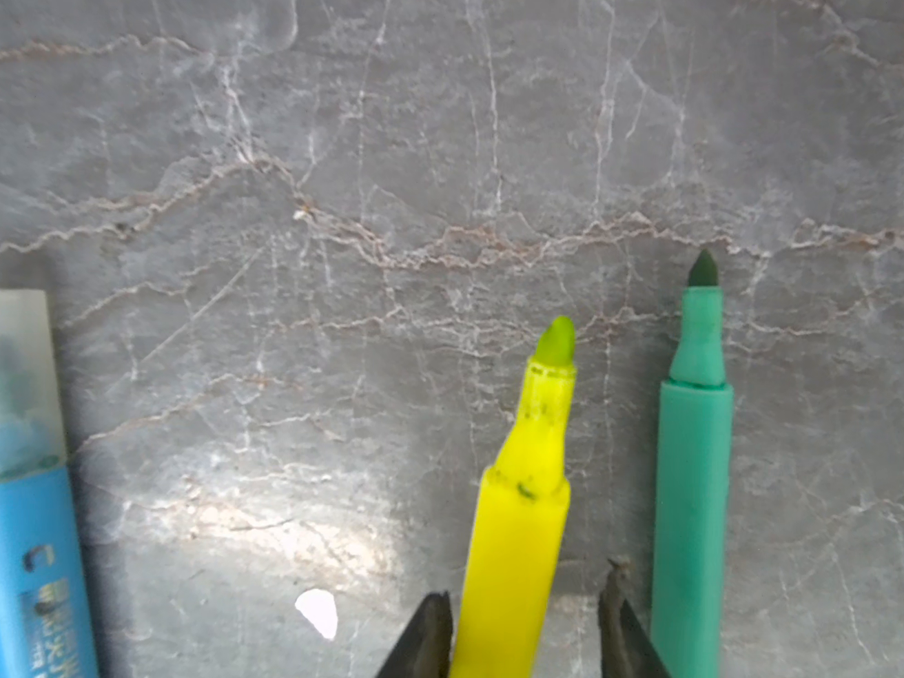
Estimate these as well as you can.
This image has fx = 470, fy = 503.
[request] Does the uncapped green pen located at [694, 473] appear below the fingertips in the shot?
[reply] No.
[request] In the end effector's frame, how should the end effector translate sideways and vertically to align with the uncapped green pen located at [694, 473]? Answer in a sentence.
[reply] The alignment correction needed for the uncapped green pen located at [694, 473] in the gripper's frame is 3.7 cm right and 2.3 cm up.
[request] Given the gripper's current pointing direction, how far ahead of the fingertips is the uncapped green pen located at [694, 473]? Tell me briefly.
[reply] 1.4 cm more.
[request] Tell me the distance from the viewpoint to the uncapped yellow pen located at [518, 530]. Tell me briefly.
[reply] Roughly 7.5 cm.
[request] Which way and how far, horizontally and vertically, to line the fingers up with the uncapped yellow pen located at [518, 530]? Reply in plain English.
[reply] Needs 0.1 cm right and 3.0 cm up to point at the uncapped yellow pen located at [518, 530].
